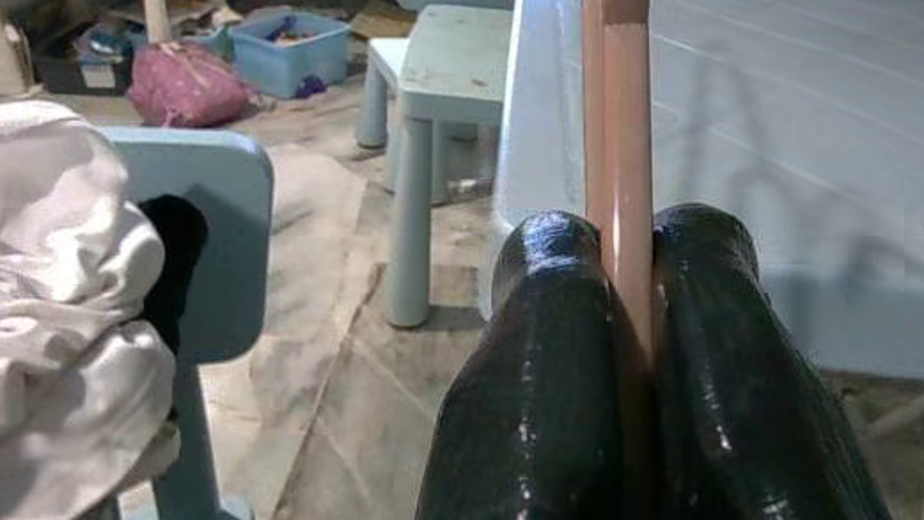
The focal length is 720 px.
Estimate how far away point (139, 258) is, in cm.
38.4
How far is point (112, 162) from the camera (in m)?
0.398
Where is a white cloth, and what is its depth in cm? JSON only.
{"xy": [86, 375], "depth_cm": 33.6}
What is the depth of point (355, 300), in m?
1.363
